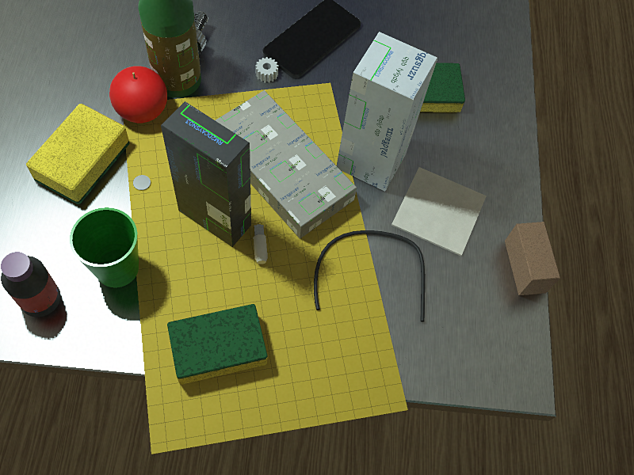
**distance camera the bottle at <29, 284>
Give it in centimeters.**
79.2 cm

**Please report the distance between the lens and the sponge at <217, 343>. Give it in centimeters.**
82.4 cm

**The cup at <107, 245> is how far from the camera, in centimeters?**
88.3 cm

